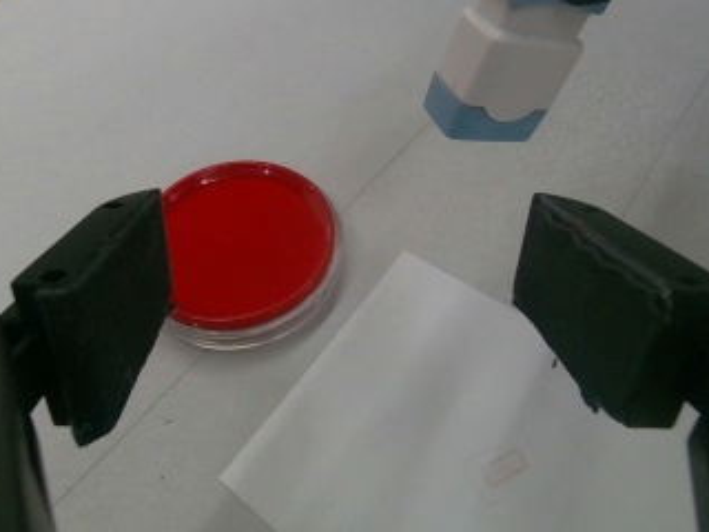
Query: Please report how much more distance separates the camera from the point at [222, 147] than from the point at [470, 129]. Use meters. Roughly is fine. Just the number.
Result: 0.10
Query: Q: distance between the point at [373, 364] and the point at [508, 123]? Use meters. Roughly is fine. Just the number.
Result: 0.09
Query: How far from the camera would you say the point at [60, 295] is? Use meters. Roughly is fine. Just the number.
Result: 0.06
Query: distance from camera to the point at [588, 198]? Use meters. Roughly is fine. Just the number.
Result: 0.21
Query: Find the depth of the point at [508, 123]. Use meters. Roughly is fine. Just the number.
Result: 0.13
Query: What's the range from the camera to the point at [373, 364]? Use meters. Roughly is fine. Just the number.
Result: 0.16
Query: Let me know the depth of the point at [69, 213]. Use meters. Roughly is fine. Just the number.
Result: 0.20
